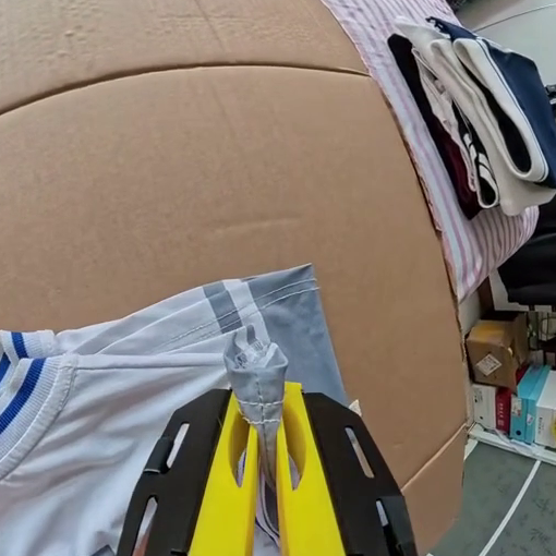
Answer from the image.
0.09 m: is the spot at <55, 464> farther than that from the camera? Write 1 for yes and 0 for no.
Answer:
1
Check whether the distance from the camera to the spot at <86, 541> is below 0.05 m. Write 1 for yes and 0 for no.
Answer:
0
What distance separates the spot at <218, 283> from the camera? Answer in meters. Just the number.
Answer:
0.219
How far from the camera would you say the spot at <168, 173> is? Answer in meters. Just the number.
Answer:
0.228
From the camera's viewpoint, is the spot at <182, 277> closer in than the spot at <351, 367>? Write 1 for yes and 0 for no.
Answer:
1
